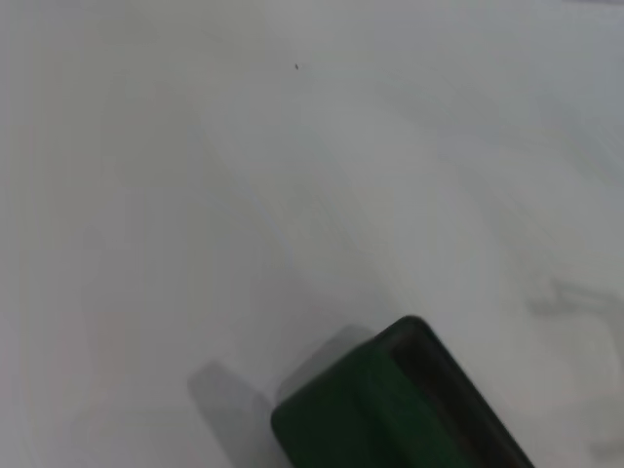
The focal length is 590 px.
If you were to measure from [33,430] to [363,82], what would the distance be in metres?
0.270

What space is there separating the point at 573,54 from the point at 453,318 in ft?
1.094

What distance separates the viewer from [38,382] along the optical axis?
0.682 ft

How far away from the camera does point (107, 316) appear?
23.0 centimetres

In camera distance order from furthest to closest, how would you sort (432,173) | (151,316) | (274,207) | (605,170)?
(605,170), (432,173), (274,207), (151,316)

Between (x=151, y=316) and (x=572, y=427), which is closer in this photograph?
(x=151, y=316)

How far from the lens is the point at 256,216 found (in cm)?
28.4

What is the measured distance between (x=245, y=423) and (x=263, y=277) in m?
0.066

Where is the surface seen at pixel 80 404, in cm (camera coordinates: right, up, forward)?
(-7.9, -5.9, 21.0)

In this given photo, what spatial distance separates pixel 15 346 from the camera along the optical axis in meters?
0.211

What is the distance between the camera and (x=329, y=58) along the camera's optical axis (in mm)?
371

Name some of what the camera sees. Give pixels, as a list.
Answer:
- case (409,400)

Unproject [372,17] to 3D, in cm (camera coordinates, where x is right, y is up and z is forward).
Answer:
(4.7, 15.3, 41.6)

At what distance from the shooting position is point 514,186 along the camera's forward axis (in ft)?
1.266

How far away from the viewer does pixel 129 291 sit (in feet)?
0.782

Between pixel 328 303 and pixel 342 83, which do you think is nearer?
pixel 328 303

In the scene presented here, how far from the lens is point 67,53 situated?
0.286 meters

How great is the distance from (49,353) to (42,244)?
0.045 m
